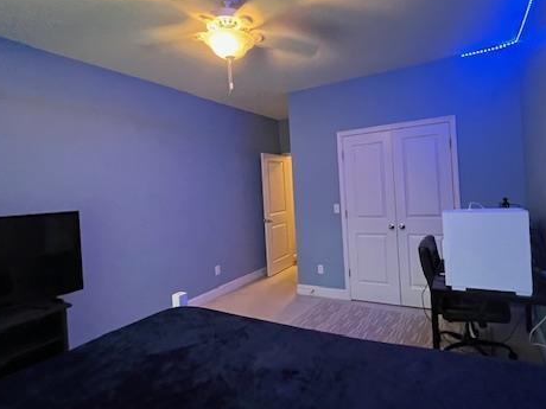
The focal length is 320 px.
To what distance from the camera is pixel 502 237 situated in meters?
1.67

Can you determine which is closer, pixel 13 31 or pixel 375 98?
pixel 13 31

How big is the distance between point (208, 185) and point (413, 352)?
11.1 feet

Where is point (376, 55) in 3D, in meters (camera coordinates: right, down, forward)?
(1.01, -1.44, 2.87)

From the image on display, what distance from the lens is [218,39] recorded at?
2032 mm

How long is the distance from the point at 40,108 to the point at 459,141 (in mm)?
3785

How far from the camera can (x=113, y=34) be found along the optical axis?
251 cm

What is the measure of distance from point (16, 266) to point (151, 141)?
5.49ft

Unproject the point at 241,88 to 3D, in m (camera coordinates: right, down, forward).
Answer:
(-0.35, -1.42, 3.85)

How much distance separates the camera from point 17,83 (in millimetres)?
2664

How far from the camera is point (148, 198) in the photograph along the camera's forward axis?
11.7 ft

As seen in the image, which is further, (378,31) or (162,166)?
(162,166)

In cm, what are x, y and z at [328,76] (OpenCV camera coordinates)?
(64, -145, 345)

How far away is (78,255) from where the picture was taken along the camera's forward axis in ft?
8.82

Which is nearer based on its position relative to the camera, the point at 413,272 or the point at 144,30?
the point at 144,30

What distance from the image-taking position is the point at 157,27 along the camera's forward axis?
2.40 meters

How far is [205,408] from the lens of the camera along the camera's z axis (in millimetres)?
1088

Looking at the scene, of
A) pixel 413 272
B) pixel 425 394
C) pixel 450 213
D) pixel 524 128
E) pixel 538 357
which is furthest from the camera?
pixel 413 272

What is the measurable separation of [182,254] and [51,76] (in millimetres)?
2106

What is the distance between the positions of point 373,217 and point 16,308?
3141 millimetres

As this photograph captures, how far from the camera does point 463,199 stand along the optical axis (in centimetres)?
302

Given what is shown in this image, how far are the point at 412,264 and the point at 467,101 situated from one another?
71.1 inches

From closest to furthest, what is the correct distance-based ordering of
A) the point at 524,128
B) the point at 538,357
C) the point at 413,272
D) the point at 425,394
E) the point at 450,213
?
1. the point at 425,394
2. the point at 450,213
3. the point at 538,357
4. the point at 524,128
5. the point at 413,272
